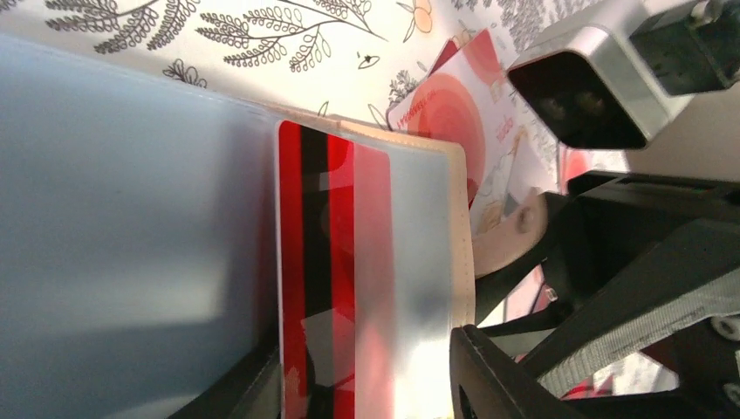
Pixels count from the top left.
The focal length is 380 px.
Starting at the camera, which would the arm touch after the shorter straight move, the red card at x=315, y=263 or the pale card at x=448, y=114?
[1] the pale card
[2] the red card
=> 2
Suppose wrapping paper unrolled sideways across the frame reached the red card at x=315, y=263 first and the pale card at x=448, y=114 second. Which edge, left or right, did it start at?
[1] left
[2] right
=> 1
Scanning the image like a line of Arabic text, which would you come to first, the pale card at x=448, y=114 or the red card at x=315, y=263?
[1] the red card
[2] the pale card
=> 2
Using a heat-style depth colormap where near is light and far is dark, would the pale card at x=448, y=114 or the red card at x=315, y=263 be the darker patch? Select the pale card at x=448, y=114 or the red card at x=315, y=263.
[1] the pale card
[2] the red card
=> 1
